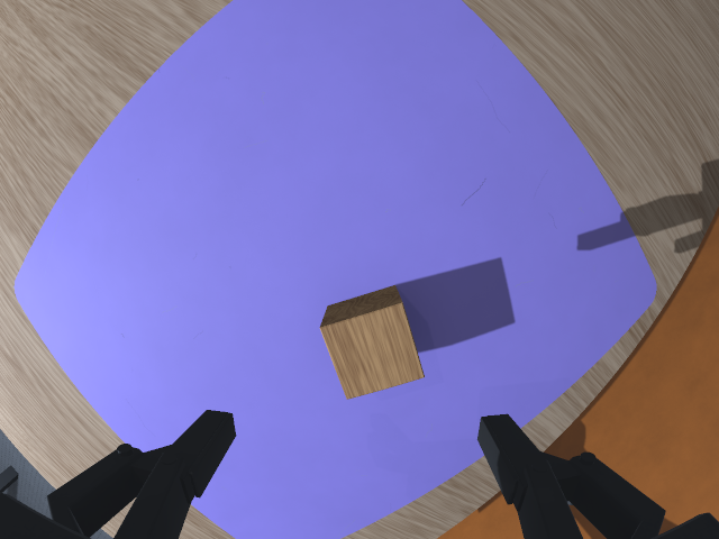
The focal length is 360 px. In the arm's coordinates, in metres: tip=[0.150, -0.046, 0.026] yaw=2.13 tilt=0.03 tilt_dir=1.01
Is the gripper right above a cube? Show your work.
Cube: at (371, 343)
Where the gripper would land: (358, 344)
Gap right in the picture ≈ 0.008 m
Gap up in the picture ≈ 0.001 m
Picture right, in the arm's axes = (cos(yaw), sin(yaw)) = (cos(2.13), sin(2.13)) = (-0.531, 0.848)
Picture up, in the arm's axes = (-sin(yaw), cos(yaw)) = (-0.848, -0.531)
Move = gap right * picture right + gap up * picture up = 0.008 * (-0.531, 0.848) + 0.001 * (-0.848, -0.531) = (-0.005, 0.006) m
Goal = tip + move = (0.150, -0.046) + (-0.005, 0.006) = (0.145, -0.040) m
Distance to move = sqrt((-0.005)^2 + 0.006^2) = 0.008 m
Lined up (within 0.02 m)? 0.008 < 0.02, so yes
